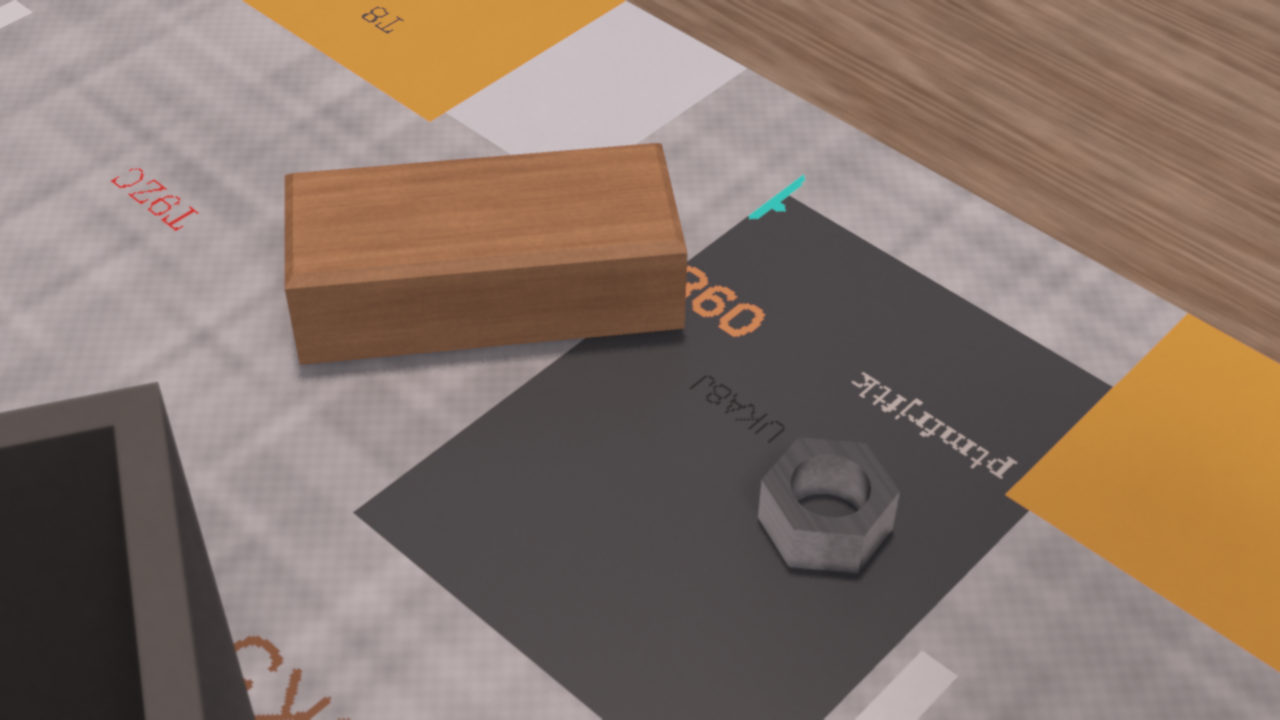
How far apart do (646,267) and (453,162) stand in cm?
3.5

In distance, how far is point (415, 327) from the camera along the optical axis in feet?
0.821

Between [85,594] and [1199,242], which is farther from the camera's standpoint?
[1199,242]

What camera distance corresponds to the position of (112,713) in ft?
0.579

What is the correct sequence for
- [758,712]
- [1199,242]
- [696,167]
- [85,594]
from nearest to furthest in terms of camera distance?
[85,594] → [758,712] → [696,167] → [1199,242]

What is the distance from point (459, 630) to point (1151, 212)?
156.7 cm

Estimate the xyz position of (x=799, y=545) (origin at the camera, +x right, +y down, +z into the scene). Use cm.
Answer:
(2.1, 2.5, 22.6)

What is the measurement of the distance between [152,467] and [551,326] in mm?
115

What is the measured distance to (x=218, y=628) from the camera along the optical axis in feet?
0.534

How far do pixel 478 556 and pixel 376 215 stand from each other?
0.054m

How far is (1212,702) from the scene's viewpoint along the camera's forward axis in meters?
0.216

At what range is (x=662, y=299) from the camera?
25.3 centimetres

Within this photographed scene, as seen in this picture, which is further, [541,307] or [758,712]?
[541,307]

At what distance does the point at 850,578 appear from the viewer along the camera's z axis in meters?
0.229

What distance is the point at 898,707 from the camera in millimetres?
215

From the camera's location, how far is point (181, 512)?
147 mm

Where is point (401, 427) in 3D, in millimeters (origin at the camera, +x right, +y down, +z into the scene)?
(-34, 10, 246)
